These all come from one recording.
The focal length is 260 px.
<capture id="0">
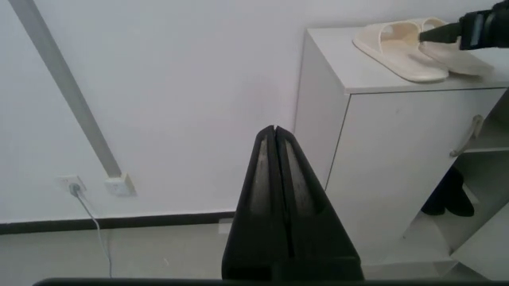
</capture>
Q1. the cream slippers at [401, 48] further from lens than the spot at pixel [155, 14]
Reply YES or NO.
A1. NO

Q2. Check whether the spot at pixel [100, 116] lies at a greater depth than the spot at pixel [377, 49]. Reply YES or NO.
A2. YES

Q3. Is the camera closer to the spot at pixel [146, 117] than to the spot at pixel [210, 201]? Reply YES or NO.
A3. YES

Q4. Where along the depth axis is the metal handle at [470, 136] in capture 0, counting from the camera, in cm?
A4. 36.1

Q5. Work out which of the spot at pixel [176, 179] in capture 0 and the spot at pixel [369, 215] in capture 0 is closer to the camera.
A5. spot at pixel [369, 215] in capture 0

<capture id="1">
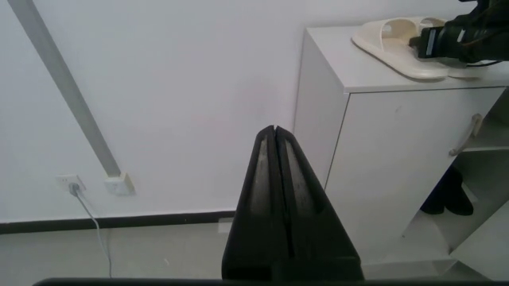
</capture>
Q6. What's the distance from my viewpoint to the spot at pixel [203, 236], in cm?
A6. 80.9

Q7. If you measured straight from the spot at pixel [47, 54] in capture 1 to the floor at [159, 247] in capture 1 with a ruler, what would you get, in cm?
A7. 57.6

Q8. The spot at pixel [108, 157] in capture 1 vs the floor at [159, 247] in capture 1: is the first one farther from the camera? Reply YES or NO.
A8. NO

